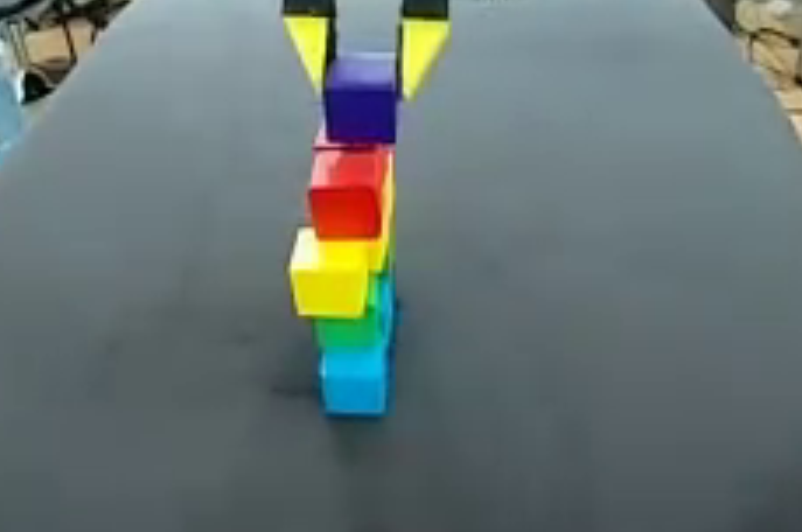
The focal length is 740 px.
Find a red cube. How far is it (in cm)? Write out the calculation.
Pixel: (348, 173)
Edge pixels: (344, 241), (352, 147)
Apparent span = √((352 − 344)² + (241 − 147)²) = 94 px
Physical span ≈ 4.4 cm
Depth = focal length × physical span ÷ apparent span = 740 × 4.4 ÷ 94 = 34.6 cm
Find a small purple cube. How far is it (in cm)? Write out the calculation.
Pixel: (365, 78)
Edge pixels: (360, 54), (360, 145)
Apparent span = 145 − 54 = 91 px
Physical span ≈ 4.1 cm
Depth = focal length × physical span ÷ apparent span = 740 × 4.1 ÷ 91 = 33.3 cm
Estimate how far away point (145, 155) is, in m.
0.580
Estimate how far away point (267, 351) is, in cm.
41.4
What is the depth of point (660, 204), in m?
0.464
